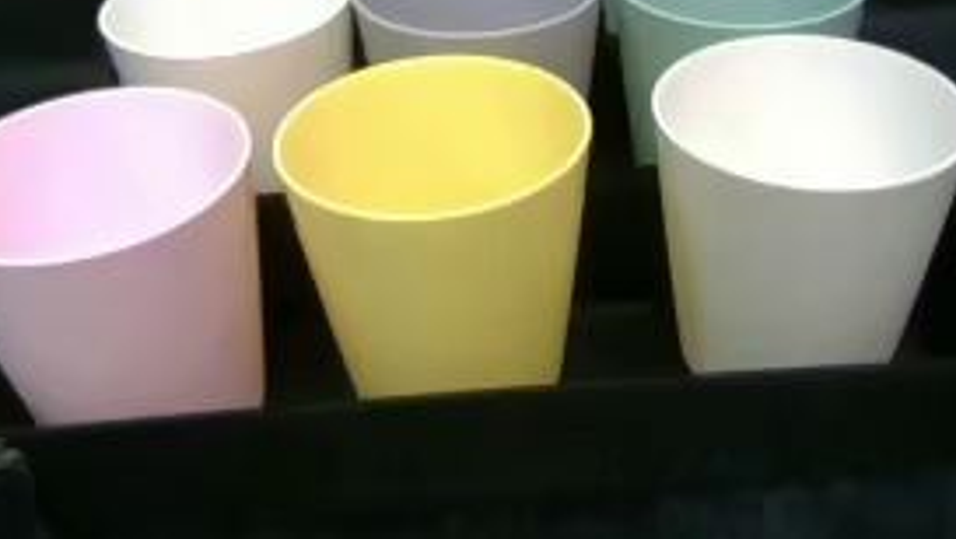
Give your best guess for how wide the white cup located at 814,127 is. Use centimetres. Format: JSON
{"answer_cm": 6.3}
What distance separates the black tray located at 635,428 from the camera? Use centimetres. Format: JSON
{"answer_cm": 26.6}
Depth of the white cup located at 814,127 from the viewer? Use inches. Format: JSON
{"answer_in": 11.6}
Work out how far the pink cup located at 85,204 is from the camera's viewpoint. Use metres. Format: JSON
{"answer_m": 0.286}
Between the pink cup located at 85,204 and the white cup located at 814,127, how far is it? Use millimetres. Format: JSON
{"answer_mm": 187}
